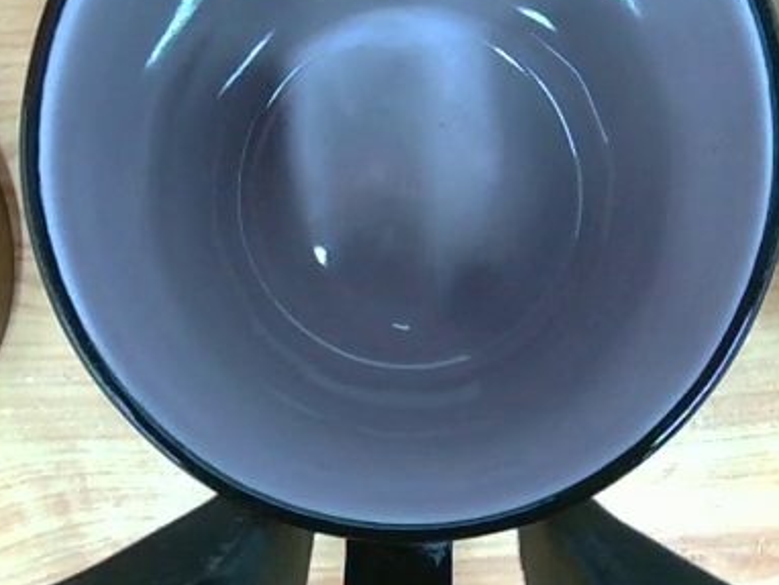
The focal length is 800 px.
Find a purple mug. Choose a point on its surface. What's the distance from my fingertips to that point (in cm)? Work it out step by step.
Where the fingertips would meet: pixel (414, 467), depth ≈ 14.9 cm
Purple mug: pixel (408, 162), depth ≈ 13.3 cm
Ahead = object depth − fingertip depth = 13.3 − 14.9 = -1.6 cm
Right of the fingertips ≈ -0.1 cm
Down from the fingertips ≈ -5.3 cm
Total distance = √(ahead² + right² + down²) = √((-1.6)² + (-0.1)² + (-5.3)²) = 5.5 cm
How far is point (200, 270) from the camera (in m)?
0.116
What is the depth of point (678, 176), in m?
0.102
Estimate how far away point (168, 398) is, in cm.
9.4
